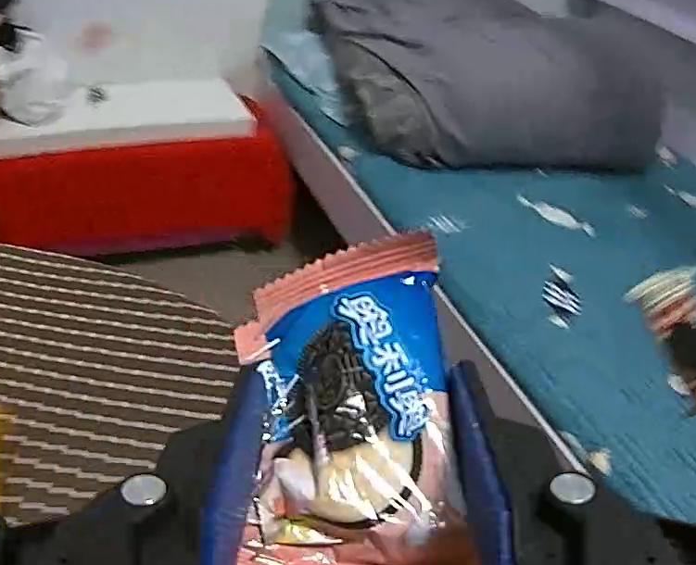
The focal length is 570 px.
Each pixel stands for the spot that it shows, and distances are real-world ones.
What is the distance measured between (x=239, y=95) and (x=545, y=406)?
4.001 ft

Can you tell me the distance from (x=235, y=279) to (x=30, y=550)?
1431 millimetres

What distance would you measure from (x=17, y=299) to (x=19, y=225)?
1.034 meters

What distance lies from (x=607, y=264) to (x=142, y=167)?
3.394 feet

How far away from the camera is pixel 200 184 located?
1.347 meters

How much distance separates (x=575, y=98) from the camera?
4.011 feet

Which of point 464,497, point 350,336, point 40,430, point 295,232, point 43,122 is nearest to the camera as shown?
point 464,497

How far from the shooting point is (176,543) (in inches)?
2.75

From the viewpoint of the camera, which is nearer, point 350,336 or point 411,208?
point 350,336

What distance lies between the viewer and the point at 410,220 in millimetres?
1027

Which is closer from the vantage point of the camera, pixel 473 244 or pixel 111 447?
pixel 111 447

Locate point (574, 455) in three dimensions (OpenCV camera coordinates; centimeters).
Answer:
(29.0, 22.8, 67.5)

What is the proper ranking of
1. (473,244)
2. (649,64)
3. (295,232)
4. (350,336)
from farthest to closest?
(295,232) > (649,64) > (473,244) > (350,336)

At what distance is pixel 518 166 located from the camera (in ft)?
4.240

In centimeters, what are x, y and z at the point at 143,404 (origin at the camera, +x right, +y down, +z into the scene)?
(-11.1, 6.8, 29.3)

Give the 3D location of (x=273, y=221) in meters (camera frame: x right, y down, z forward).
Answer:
(-0.199, -0.162, 1.518)

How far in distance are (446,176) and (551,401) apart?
605 mm

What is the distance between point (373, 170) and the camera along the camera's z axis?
1.155 meters

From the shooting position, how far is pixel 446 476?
0.341ft

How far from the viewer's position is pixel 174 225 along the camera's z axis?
139.0 cm

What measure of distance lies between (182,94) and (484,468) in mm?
1491

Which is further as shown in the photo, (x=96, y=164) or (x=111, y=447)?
(x=96, y=164)

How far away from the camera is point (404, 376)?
0.117 metres
